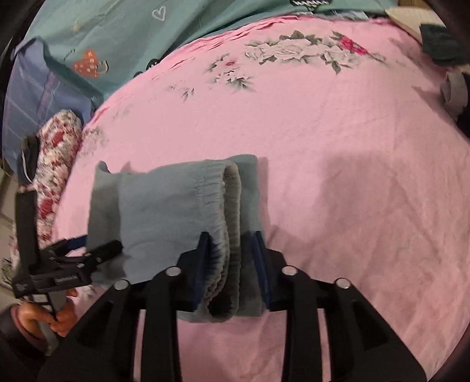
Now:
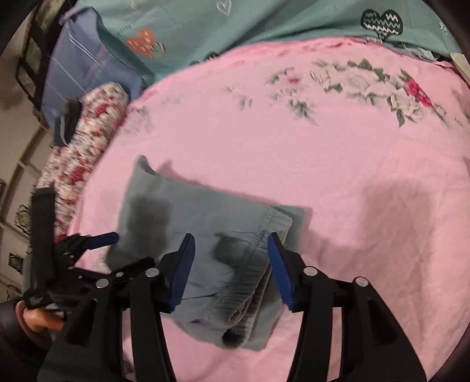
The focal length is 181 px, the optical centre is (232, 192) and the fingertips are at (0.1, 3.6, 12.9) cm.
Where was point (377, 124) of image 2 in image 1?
[314, 77]
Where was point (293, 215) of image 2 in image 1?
[246, 164]
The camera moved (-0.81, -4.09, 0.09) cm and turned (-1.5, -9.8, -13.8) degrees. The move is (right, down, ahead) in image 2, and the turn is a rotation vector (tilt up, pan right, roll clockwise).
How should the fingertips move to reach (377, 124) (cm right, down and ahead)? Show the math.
Match in image 1: (314, 77)
Lens distortion: too large to triangulate
Depth ≈ 16.3 cm
Right of the camera ≈ 18.5 cm
Down from the camera ≈ -8.6 cm
Offset = (right, down, depth) - fingertips = (18.5, -8.6, 16.3) - (0.1, 3.6, 12.9) = (18.4, -12.2, 3.4) cm
Between the fingers? no
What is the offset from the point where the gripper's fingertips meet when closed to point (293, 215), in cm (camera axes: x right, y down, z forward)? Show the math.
Match in image 1: (246, 164)
Lens distortion: small
With the camera's turn undone = (246, 164) rotated by (1.5, 9.8, 13.8) degrees = (285, 166)
Parallax in y = 166 - 215 = -49 px
Pixels from centre = 166 - 192 = -26 px
Depth = (focal length × move down - pixels from centre × move ahead) / parallax = (181 × (-4.09) - (-26) × 0.09) / (-49) = (-740.29 - (-2.34)) / (-49) = -737.95 / (-49) = 15.1 cm
Right of the camera ≈ 5.3 cm
Down from the camera ≈ 2.1 cm
Offset = (right, down, depth) - fingertips = (5.3, 2.1, 15.1) - (0.1, 3.6, 12.9) = (5.2, -1.5, 2.2) cm
Between the fingers? no
